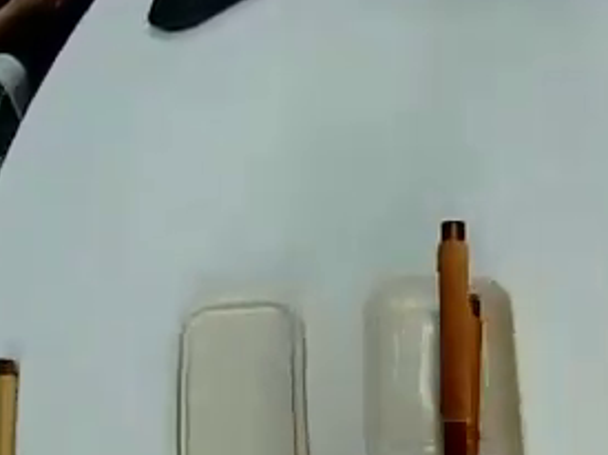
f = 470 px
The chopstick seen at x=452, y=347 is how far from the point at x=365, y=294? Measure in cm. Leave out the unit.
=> 6.5
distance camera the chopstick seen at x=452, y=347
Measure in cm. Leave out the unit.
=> 12.3
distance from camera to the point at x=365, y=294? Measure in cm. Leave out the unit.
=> 18.5
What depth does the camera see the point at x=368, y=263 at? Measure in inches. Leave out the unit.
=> 7.6
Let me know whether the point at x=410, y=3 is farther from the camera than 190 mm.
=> yes
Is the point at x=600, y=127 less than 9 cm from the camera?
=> no
